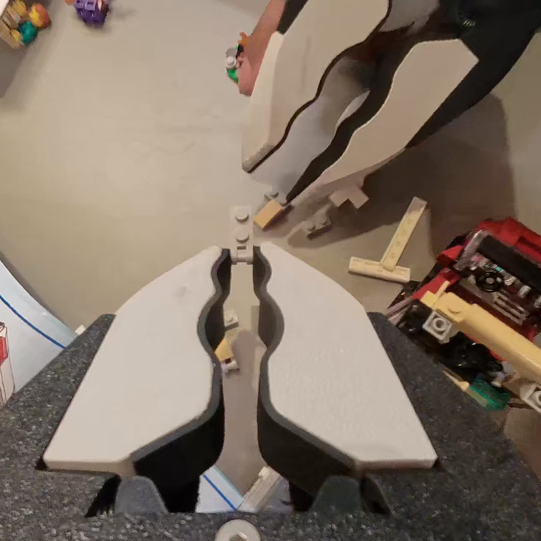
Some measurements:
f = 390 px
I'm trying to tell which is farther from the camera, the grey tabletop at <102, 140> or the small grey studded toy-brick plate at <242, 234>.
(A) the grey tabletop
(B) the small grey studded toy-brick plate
A
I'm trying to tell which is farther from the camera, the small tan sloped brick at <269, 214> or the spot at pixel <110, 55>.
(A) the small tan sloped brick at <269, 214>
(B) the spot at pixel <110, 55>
B
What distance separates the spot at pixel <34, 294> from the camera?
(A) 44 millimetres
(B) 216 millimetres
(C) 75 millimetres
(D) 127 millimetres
B
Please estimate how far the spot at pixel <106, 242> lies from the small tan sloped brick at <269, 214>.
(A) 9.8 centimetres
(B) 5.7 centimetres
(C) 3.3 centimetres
A
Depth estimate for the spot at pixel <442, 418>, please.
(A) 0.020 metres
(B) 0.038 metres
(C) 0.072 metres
C
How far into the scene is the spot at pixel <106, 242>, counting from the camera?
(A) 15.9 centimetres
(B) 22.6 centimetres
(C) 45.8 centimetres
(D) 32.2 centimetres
B
